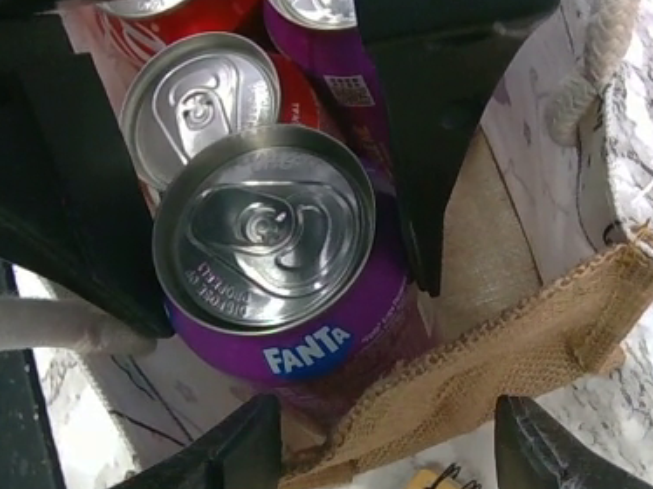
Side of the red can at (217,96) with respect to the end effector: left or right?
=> left
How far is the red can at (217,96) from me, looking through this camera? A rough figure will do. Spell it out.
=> twenty-one centimetres
